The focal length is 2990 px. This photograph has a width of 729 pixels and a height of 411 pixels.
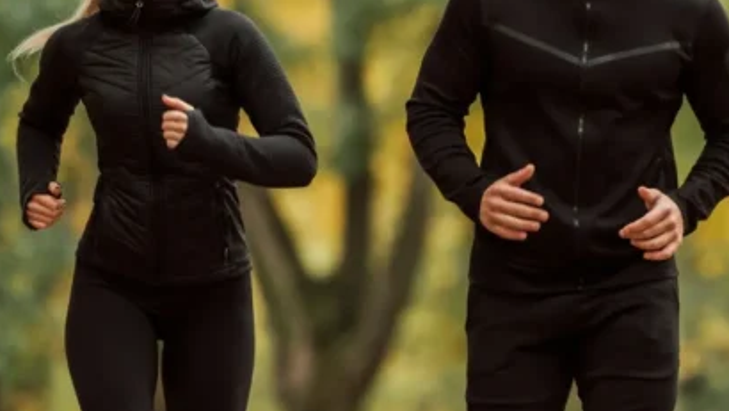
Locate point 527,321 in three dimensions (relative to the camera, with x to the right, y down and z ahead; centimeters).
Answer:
(45, 32, 829)

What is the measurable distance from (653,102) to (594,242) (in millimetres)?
440

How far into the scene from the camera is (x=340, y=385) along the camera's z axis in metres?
27.6

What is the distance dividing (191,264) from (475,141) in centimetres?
1668

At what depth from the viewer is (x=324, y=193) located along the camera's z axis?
38.7 metres

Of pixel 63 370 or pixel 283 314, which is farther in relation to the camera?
pixel 63 370

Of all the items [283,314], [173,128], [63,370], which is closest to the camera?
[173,128]

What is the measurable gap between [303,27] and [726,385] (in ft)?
95.1

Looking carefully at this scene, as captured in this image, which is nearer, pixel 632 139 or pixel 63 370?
pixel 632 139

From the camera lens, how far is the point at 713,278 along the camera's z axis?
1700 inches

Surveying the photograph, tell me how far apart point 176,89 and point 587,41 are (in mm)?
1162

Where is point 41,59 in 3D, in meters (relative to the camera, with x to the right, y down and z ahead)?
(-0.94, -0.42, 8.71)

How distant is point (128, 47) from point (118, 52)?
0.11ft

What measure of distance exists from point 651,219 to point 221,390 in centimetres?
136

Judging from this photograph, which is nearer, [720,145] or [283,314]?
[720,145]

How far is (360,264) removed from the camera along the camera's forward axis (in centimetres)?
2809

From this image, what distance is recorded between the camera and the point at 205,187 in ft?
27.6

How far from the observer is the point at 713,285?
43.1 meters

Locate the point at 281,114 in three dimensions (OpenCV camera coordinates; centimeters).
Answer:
(-23, -26, 849)

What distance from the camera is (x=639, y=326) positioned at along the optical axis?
8.21 meters

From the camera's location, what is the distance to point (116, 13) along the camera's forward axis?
850 cm

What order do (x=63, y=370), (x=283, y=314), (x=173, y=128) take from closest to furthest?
1. (x=173, y=128)
2. (x=283, y=314)
3. (x=63, y=370)

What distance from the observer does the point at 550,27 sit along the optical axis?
326 inches
